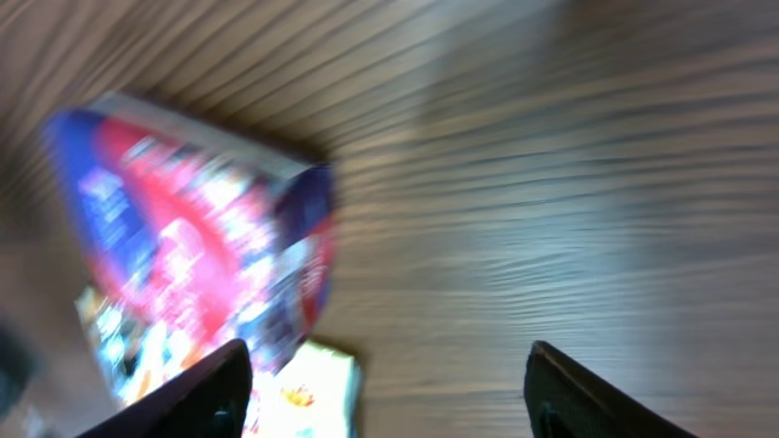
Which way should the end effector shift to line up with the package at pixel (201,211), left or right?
left
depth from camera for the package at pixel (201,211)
6.2 inches
